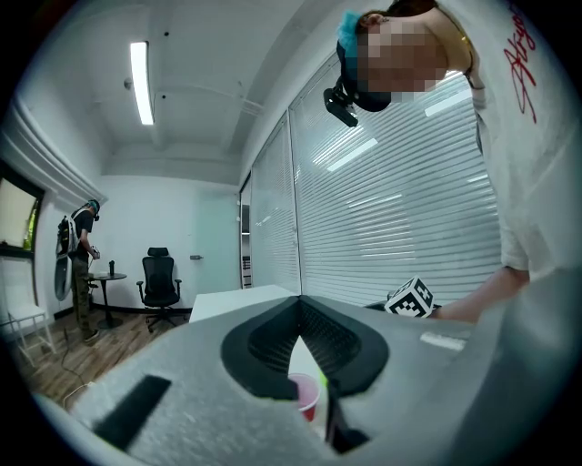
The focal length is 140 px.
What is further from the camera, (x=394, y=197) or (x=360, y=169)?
(x=360, y=169)

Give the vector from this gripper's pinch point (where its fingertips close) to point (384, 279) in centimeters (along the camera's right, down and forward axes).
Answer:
(32.2, 13.6, 33.7)

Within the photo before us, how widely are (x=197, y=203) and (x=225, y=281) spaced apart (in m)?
1.609

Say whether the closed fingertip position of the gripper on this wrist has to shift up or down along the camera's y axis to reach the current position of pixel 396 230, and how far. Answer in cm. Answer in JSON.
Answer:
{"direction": "up", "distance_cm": 4.9}

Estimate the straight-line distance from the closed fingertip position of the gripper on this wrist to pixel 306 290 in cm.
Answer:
75.3

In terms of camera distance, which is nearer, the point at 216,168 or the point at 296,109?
the point at 296,109

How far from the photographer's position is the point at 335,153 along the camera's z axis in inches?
26.46

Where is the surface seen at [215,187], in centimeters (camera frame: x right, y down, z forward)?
(-169.1, -86.7, 254.8)

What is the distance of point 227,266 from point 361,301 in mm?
2503

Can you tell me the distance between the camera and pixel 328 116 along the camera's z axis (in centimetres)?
70.6

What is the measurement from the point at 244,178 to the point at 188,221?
4.338 ft

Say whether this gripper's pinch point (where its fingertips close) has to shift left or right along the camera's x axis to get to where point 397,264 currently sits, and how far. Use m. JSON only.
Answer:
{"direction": "right", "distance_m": 0.352}

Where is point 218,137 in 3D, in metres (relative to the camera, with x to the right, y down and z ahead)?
(-1.742, -2.059, 2.498)

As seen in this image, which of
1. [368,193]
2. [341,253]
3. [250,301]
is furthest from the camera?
[250,301]

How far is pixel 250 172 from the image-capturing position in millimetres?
2125

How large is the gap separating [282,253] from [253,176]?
55.60 inches

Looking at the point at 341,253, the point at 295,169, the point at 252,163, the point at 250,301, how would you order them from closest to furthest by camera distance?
the point at 341,253, the point at 250,301, the point at 295,169, the point at 252,163

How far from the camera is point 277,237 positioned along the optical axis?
1.128m

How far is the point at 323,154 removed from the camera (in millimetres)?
744

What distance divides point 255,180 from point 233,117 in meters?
1.540

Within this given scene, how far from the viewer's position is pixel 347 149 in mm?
606

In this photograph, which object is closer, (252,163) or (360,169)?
(360,169)

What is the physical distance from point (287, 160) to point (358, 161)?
675mm

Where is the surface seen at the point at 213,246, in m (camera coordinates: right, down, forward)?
(-1.561, 0.314, 2.338)

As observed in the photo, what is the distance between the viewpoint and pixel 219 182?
8.595 ft

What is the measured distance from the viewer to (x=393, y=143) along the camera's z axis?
0.424 metres

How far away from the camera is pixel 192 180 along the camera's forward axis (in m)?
2.312
